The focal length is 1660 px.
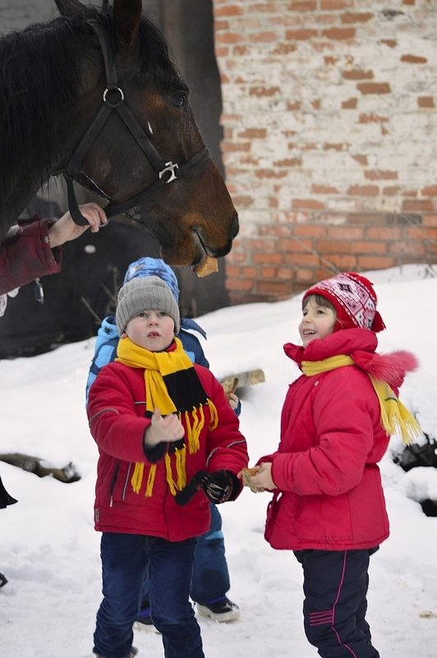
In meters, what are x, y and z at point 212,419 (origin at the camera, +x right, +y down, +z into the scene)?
(-0.02, 0.27, 4.89)

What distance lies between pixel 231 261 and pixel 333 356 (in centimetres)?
786

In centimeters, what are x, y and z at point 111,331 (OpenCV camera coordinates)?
(-38, 1, 587)

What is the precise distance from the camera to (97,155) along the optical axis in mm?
4841

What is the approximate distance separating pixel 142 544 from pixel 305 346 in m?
0.76

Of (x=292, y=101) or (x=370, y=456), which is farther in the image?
(x=292, y=101)

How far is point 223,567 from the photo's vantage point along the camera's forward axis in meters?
6.09

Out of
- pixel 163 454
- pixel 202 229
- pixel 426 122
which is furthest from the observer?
pixel 426 122

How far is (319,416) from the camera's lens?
450cm

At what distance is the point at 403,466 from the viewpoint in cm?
795

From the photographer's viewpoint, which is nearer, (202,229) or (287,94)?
(202,229)

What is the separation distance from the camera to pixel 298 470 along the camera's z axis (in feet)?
14.3

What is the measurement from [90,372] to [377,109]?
5.93 meters

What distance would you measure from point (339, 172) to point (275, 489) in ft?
23.5

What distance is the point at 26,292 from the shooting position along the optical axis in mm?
12604

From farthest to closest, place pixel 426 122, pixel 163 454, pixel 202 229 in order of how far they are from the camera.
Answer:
pixel 426 122 > pixel 202 229 > pixel 163 454

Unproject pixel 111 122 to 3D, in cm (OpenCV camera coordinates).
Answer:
(-31, -59, 479)

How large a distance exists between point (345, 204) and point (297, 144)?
54 centimetres

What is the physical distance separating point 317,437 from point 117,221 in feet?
26.9

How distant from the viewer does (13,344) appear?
12686 millimetres

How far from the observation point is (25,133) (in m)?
4.57

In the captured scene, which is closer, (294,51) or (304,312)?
(304,312)

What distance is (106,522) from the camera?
4.73m
